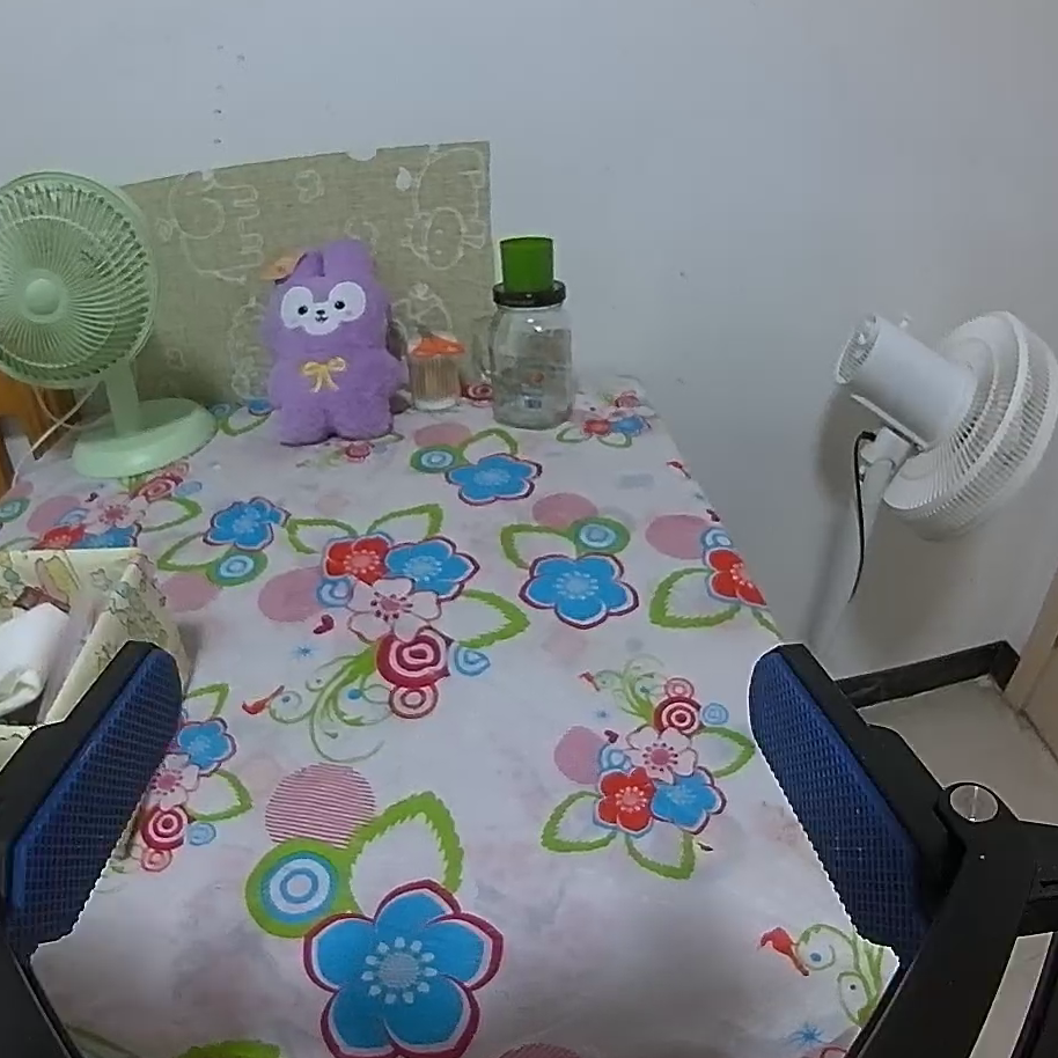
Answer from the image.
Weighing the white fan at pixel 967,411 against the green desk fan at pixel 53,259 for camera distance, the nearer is the green desk fan.
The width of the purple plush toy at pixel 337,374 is 0.127 metres.
